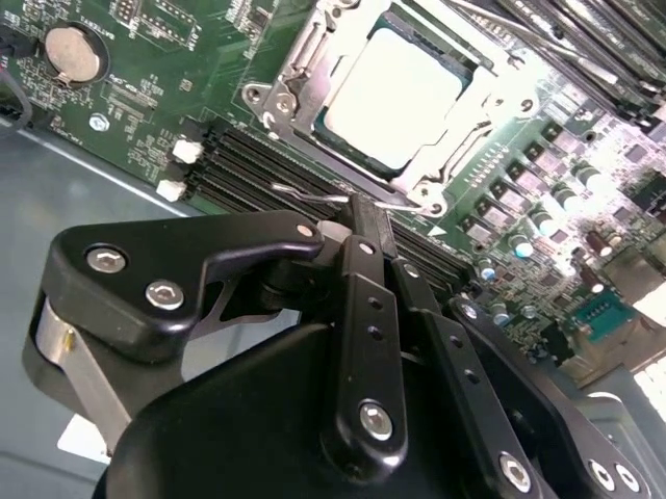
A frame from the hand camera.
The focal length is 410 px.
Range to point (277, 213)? Estimated at 0.113 meters.
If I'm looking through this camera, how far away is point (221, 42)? It's 0.157 meters away.
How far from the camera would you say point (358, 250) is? 0.115 meters from the camera.
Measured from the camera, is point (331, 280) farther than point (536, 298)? No.
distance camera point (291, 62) Roughly 0.155 meters from the viewpoint.
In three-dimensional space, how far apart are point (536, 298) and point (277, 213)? Somewhere around 0.165 meters.
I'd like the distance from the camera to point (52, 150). Around 0.177 meters.
